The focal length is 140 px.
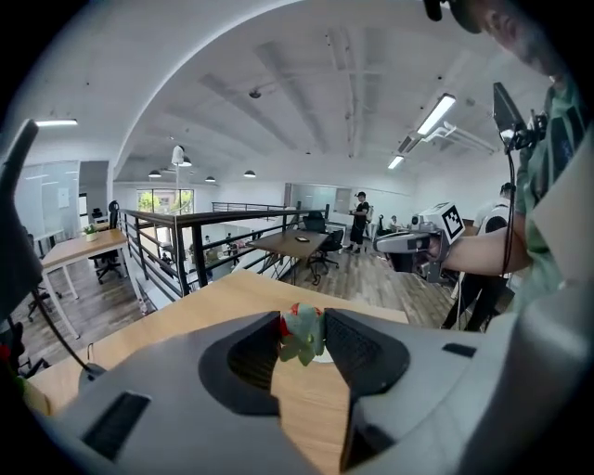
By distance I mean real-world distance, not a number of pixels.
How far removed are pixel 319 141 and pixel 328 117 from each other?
138.2 cm

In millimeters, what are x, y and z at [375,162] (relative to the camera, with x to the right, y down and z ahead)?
(2959, -3030, 4681)

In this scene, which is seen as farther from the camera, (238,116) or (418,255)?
(238,116)

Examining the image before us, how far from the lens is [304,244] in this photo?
54.17 inches

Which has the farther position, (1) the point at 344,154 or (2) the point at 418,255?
(1) the point at 344,154

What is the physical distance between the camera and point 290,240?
1458 mm

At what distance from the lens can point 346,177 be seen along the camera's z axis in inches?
206.06

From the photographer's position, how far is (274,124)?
3.584 meters

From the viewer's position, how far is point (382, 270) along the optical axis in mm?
2678

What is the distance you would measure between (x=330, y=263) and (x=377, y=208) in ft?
11.945

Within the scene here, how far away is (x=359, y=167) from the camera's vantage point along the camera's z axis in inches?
195.22

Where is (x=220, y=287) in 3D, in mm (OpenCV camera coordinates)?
(-337, 201, 533)

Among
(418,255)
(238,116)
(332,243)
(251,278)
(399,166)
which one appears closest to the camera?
(418,255)

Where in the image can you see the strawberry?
[301,327]

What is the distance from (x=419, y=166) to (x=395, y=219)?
7.560ft

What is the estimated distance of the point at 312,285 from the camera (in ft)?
6.632

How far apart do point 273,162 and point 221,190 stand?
11.153ft

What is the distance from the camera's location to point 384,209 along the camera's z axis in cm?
490.4
